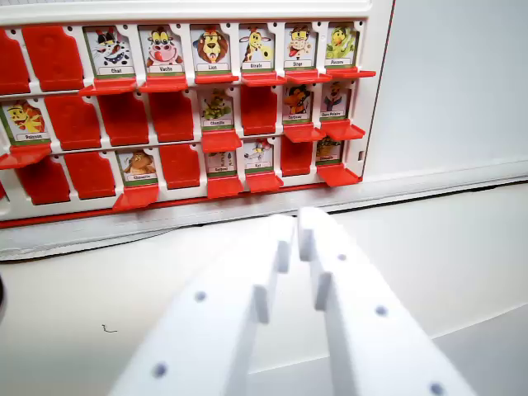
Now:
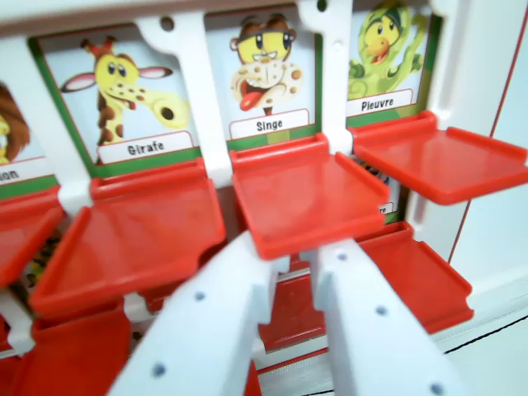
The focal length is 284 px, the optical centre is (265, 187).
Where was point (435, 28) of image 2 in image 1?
[357, 36]
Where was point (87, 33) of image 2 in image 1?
[251, 24]
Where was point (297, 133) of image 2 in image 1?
[307, 68]
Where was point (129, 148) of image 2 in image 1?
[251, 64]
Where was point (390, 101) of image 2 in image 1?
[342, 61]
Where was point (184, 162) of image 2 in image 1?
[268, 72]
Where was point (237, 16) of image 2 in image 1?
[293, 24]
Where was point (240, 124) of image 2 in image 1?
[288, 62]
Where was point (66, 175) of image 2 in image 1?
[234, 69]
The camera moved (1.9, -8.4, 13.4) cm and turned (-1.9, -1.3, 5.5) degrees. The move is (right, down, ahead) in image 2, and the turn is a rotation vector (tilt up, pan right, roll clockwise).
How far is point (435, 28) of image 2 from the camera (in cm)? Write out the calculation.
In image 1: (357, 36)
Lens distortion: small
Without the rotation = (357, 36) rotated by (1.9, 1.3, -5.5) degrees = (350, 14)
Shift in x = 350 - 435 = -85 px
Pixels from centre = 350 - 265 = 85 px
Depth = (focal length * move right - pixels from centre * move ahead) / shift = (284 * 1.9 - 85 * 13.4) / (-85) = (539.6 - 1139) / (-85) = -599.4 / (-85) = 7.1 cm
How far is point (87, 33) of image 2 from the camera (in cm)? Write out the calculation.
In image 1: (251, 24)
Lens distortion: small
Without the rotation = (251, 24) rotated by (1.9, 1.3, -5.5) degrees = (241, 13)
Shift in x = 241 - 87 = 154 px
Pixels from centre = 241 - 265 = -24 px
Depth = (focal length * move right - pixels from centre * move ahead) / shift = (284 * 1.9 - (-24) * 13.4) / 154 = (539.6 - (-321.6)) / 154 = 861.2 / 154 = 5.6 cm
